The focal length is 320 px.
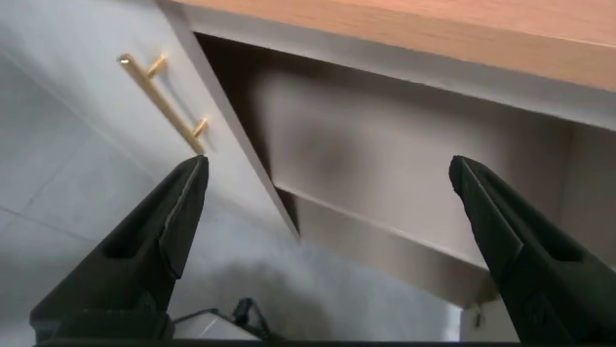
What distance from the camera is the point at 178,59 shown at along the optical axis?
271 mm

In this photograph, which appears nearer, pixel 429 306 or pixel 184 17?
pixel 184 17

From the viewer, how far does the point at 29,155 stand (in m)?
0.572

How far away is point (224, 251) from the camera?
909mm

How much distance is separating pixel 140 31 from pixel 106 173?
0.586 m

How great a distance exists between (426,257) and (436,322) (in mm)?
189

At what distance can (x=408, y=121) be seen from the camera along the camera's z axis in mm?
534

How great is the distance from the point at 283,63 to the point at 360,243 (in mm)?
422

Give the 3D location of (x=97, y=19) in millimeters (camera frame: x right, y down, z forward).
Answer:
(-184, -135, 275)

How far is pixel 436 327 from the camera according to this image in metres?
0.747

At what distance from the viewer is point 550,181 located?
449mm

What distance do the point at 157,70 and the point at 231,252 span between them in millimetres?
699

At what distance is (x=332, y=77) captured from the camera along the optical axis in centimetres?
58.9

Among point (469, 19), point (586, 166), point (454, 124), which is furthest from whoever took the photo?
point (454, 124)

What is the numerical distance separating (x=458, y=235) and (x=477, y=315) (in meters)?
0.198

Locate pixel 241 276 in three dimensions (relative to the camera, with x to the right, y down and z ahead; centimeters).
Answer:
(-18.3, 28.2, 87.2)

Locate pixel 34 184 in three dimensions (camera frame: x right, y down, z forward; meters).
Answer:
(-0.526, 0.022, 0.605)

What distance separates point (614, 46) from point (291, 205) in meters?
0.692

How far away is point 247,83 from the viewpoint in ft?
1.997

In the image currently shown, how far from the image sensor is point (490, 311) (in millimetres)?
491

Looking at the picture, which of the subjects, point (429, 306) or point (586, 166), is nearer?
point (586, 166)

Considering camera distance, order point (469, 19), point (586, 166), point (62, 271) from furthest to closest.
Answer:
1. point (62, 271)
2. point (586, 166)
3. point (469, 19)

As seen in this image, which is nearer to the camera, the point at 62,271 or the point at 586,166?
the point at 586,166
